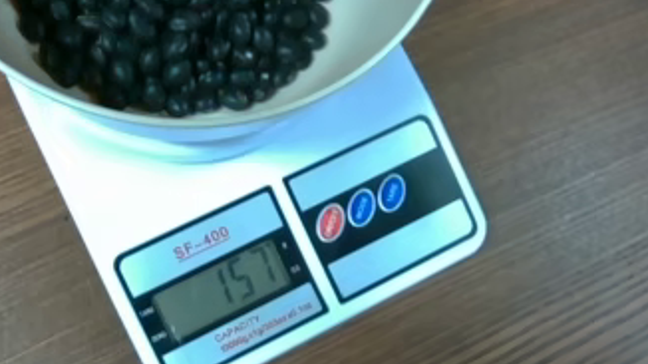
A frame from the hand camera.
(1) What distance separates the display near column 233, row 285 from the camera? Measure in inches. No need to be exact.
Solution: It's 10 inches away.
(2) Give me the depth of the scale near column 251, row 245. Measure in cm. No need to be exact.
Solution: Close to 26 centimeters.
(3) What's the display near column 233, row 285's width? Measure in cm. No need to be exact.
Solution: Close to 2 centimeters.
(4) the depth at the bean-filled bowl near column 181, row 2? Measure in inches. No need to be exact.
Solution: The bean-filled bowl near column 181, row 2 sits about 9 inches away.
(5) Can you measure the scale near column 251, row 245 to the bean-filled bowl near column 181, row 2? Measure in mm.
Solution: Estimated: 94 millimeters.
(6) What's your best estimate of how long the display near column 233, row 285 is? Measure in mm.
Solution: About 53 millimeters, I think.
